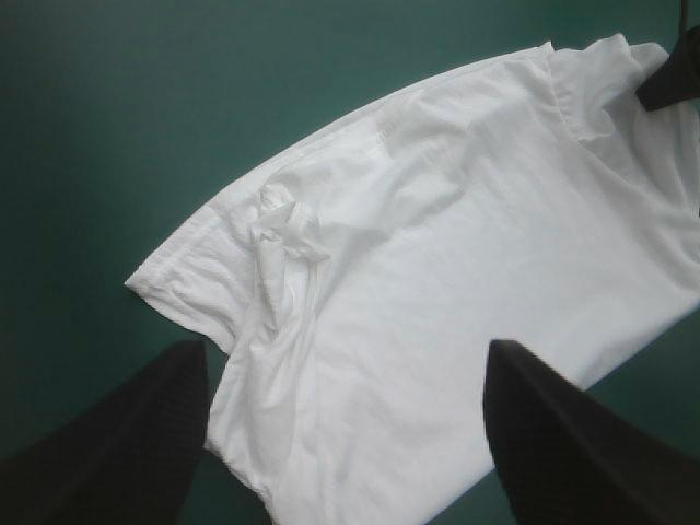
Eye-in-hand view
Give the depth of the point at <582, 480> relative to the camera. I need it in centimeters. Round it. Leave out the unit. 8
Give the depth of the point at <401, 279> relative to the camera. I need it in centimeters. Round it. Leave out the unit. 43
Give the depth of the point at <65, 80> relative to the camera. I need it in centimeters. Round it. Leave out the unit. 47
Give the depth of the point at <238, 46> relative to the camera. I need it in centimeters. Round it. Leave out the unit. 50
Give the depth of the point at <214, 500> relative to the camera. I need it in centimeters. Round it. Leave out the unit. 36
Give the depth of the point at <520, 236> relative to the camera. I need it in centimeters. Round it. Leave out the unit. 46
